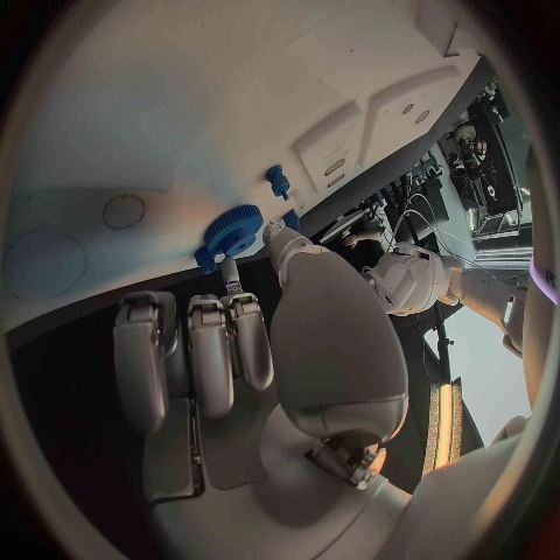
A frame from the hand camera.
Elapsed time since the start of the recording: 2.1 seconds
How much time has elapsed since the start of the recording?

2.1 seconds

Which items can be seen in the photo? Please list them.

A robotic hand, a blue gear, other blue parts, white plates, a pale work surface, cables and a bright light are visible.

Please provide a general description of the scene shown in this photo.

A grey robotic hand reaches toward a pale surface and holds a blue toothed part between its fingers. White plates with slots and holes rest on the surface, along with other blue parts. Another robotic hand or arm, cables and dark equipment are visible in the background.

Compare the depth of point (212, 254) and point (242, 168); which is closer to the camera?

point (242, 168)

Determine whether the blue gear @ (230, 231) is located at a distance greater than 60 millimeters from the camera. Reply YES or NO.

YES

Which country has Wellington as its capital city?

Wellington is the capital city of New Zealand.

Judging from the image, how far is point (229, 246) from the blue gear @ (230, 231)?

12 millimeters

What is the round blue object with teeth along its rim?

It is a gear.

